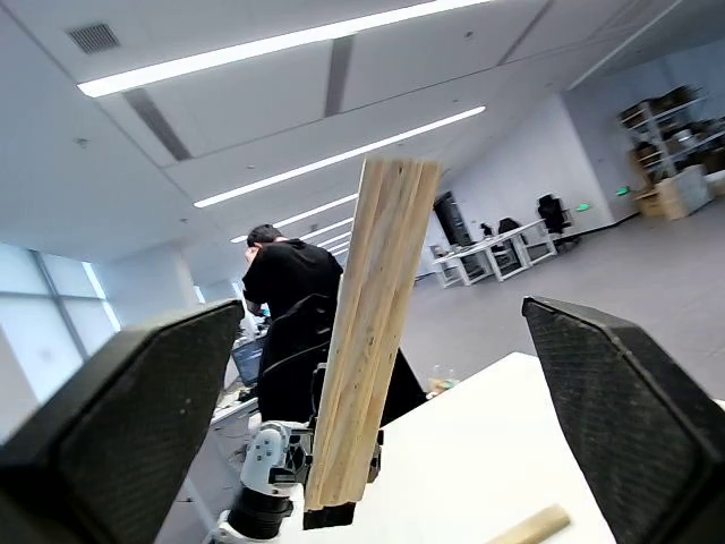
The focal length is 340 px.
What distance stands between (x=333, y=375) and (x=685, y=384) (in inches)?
5.93

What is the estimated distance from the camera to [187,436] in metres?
0.07

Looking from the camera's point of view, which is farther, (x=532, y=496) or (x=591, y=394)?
(x=532, y=496)

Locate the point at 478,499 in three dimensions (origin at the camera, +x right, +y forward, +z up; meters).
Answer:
(0.152, 0.505, -0.307)

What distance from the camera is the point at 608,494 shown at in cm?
6.6

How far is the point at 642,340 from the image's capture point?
0.209 feet

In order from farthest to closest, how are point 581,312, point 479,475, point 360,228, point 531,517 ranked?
point 479,475
point 531,517
point 360,228
point 581,312

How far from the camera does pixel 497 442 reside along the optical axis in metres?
0.61

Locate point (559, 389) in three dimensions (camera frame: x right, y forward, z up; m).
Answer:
(0.044, 0.083, -0.024)

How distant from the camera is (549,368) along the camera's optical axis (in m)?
0.09

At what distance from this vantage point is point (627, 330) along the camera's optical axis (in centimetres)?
6.6

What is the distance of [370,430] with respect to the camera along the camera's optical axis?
0.19 metres

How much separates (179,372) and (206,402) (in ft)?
0.04

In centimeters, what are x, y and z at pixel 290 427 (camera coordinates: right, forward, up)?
(-9.5, 39.2, -15.7)

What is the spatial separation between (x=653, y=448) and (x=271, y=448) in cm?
39.4

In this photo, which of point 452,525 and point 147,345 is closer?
point 147,345

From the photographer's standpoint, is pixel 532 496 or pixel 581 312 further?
pixel 532 496

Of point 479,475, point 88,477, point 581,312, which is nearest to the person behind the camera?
point 88,477

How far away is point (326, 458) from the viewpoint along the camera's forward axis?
194 mm

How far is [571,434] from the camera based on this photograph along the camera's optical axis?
0.08 m

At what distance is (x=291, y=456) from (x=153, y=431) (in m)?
0.34

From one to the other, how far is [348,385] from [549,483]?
443 mm

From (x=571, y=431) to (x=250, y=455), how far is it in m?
0.39
